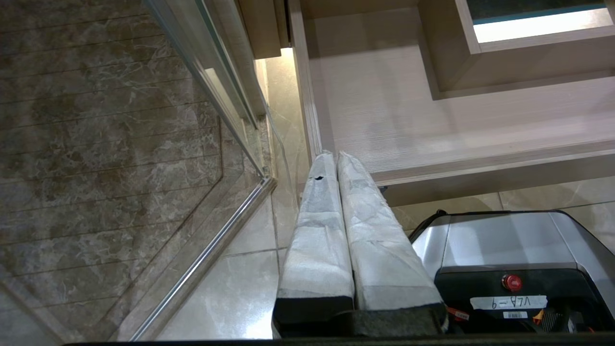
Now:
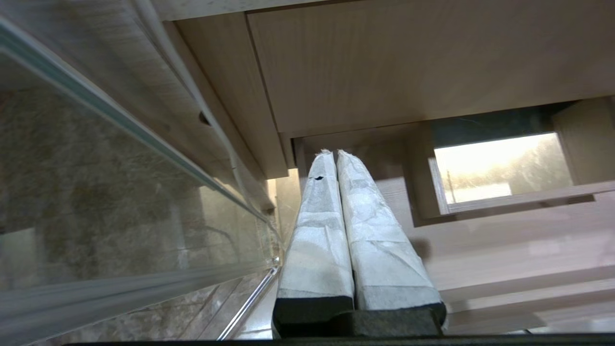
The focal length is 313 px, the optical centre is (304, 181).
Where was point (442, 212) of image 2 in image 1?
[472, 52]
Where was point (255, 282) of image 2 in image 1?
[242, 195]
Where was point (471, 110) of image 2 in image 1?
out of view
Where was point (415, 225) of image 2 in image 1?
[434, 97]
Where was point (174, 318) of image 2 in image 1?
[148, 237]
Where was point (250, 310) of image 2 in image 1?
[236, 227]
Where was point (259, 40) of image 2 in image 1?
out of view
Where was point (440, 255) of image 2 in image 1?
[466, 131]
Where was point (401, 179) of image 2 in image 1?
[415, 45]
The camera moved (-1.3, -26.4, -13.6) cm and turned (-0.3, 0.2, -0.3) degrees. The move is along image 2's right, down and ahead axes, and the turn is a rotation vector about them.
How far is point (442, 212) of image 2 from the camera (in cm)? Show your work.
Same point in image 1: (472, 52)
Lens distortion: small
Without the rotation = (472, 52) rotated by (0.3, -0.2, 0.3) degrees = (472, 51)
Parallax in y = 51 - 212 = -161 px
Pixels from centre = 51 - 181 = -130 px
Depth = (focal length * move down - pixels from centre * move ahead) / parallax = (313 * (-26.4) - (-130) * (-13.6)) / (-161) = (-8263.2 - 1768) / (-161) = -10031.2 / (-161) = 62.3 cm
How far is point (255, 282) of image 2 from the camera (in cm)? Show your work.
Same point in image 1: (242, 195)
Lens distortion: small
Without the rotation = (242, 195) rotated by (0.3, -0.2, 0.3) degrees = (241, 193)
Parallax in y = 193 - 282 = -89 px
Pixels from centre = 193 - 181 = 12 px
Depth = (focal length * move down - pixels from centre * move ahead) / parallax = (313 * (-26.4) - 12 * (-13.6)) / (-89) = (-8263.2 - (-163.2)) / (-89) = -8100 / (-89) = 91.0 cm
